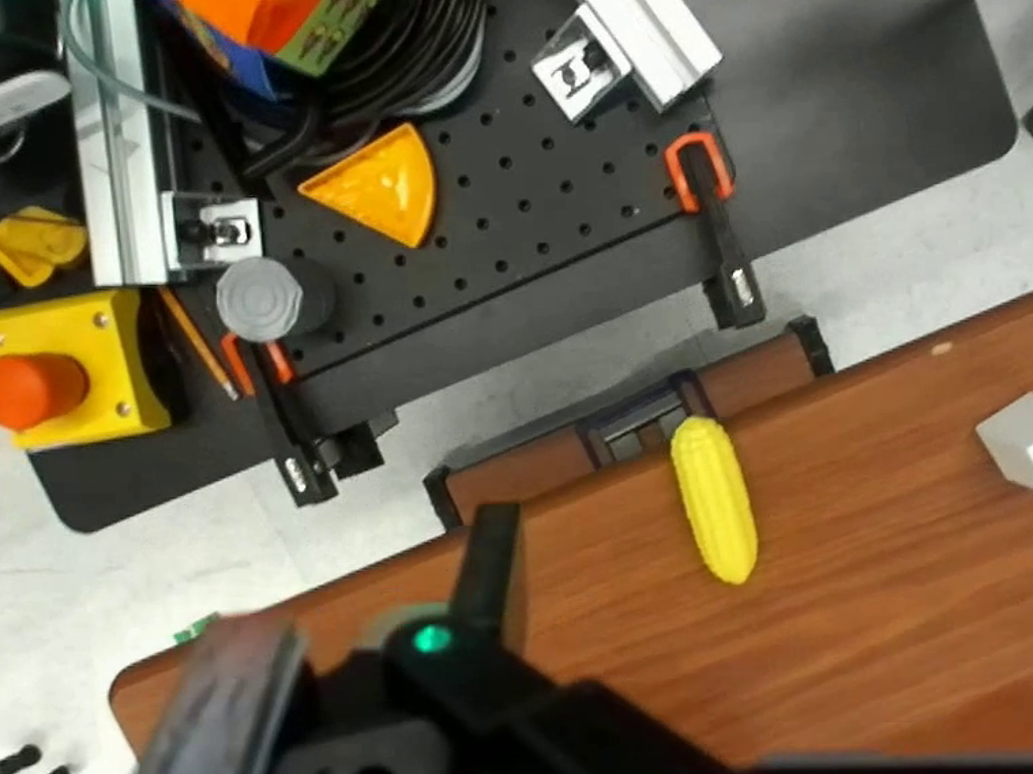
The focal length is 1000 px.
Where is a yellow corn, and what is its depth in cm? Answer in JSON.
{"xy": [707, 466], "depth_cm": 50.9}
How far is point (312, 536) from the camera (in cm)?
131.3
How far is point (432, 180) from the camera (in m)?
0.543
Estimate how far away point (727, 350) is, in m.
1.272
